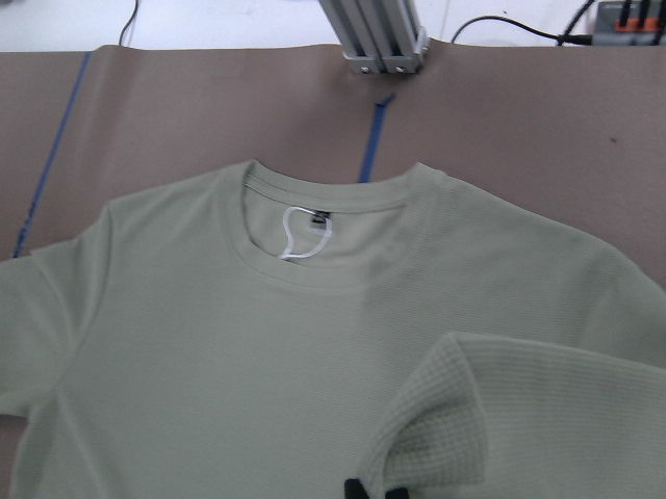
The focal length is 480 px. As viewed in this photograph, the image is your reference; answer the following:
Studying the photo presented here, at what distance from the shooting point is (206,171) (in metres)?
0.482

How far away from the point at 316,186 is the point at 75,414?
0.315 m

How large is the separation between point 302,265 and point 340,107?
0.152 metres

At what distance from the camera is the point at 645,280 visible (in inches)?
12.82

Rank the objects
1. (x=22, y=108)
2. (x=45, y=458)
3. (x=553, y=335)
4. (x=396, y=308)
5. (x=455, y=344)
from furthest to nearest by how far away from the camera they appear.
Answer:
(x=22, y=108)
(x=45, y=458)
(x=396, y=308)
(x=553, y=335)
(x=455, y=344)

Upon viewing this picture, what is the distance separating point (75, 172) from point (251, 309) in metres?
0.291

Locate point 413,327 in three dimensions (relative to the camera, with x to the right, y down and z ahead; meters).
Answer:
(0.061, 0.062, 0.370)

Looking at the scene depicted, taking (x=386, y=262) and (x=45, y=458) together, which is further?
(x=45, y=458)

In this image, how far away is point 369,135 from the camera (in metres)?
0.428

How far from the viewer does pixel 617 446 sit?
0.829 ft

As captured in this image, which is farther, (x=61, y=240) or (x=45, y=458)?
(x=61, y=240)

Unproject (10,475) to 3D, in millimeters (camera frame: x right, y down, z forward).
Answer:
(-318, 224, 469)

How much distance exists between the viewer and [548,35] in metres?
0.490

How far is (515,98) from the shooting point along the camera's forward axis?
15.33 inches

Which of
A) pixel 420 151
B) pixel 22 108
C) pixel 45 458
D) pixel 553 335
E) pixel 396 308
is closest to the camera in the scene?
pixel 553 335

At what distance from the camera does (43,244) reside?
537 mm

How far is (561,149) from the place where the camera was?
367 mm

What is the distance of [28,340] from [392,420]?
47.1 centimetres

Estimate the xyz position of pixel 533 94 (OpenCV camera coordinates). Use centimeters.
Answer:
(15.9, -12.3, 38.5)

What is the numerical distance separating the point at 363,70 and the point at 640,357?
314 millimetres

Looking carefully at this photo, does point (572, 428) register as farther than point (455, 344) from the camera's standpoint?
Yes

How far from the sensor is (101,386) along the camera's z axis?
45.7 cm

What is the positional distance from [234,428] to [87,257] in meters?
0.251
